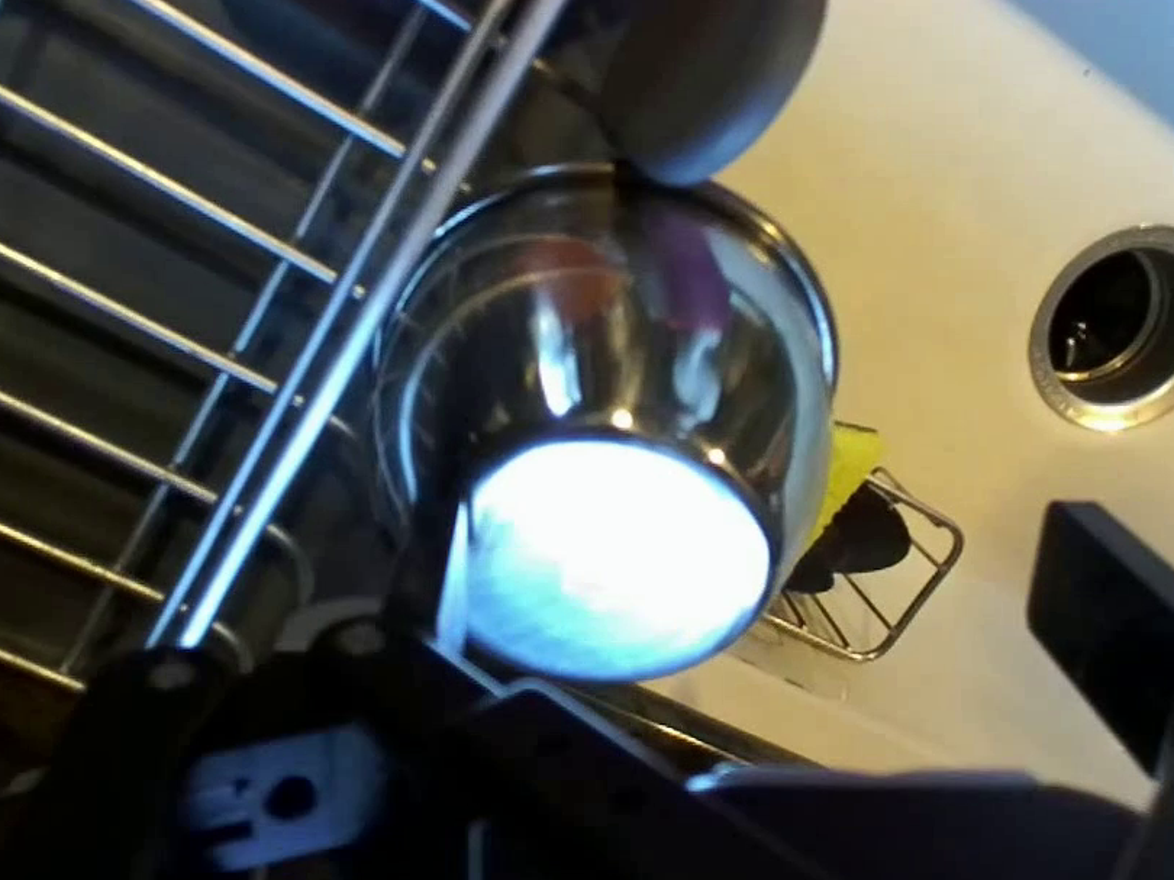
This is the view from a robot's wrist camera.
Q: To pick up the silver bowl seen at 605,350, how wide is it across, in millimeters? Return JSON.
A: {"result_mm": 77}
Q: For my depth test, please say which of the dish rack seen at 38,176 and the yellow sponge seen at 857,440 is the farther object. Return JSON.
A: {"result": "yellow sponge"}
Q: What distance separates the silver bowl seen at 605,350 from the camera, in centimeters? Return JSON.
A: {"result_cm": 16.0}
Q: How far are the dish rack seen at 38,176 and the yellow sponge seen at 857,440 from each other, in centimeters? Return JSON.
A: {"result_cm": 27.5}
